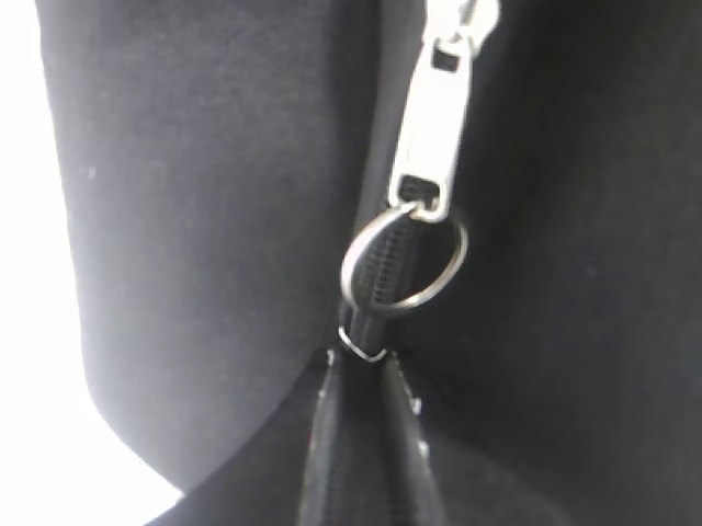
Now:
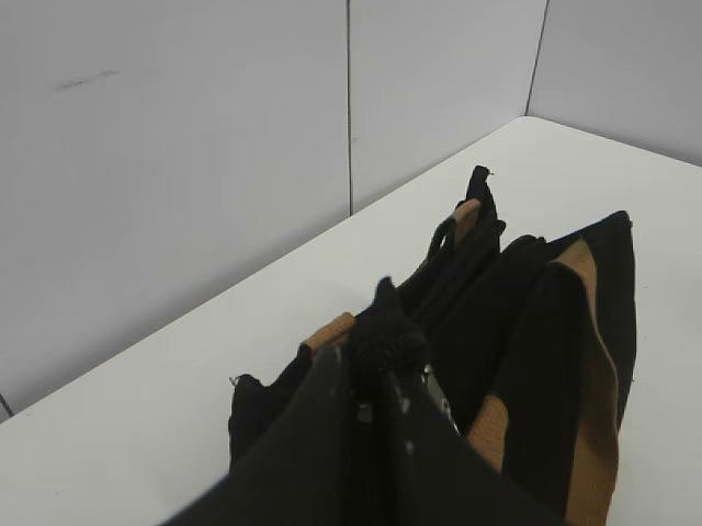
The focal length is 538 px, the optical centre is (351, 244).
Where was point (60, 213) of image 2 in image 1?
out of view
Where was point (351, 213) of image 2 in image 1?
out of view
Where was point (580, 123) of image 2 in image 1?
out of view
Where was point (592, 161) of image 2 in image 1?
out of view
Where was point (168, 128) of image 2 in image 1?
out of view
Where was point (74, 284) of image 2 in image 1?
out of view
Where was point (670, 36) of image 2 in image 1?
out of view
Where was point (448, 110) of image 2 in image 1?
out of view
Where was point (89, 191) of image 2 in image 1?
out of view
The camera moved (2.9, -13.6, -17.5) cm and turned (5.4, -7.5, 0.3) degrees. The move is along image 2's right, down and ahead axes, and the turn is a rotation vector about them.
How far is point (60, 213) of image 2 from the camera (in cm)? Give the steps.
Match in image 1: out of view, so can't triangulate
Depth: about 40.7 cm
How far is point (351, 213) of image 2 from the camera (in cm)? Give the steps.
Match in image 1: out of view, so can't triangulate
Depth: about 68.0 cm
